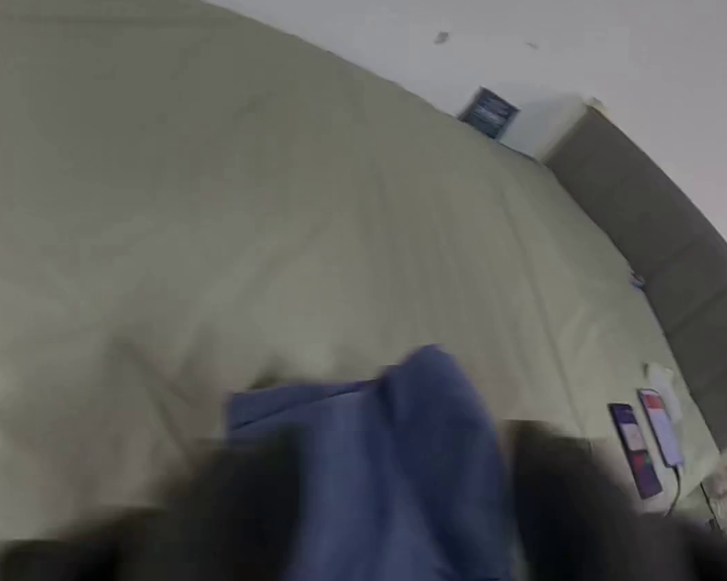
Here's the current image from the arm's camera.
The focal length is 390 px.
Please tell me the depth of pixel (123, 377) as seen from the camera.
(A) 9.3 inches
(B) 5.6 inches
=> A
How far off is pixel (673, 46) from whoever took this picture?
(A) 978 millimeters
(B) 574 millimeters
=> A
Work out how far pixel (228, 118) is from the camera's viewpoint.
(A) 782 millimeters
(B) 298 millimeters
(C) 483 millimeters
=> C
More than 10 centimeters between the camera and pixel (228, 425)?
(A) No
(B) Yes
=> B
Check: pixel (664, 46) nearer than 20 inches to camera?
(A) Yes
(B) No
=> B
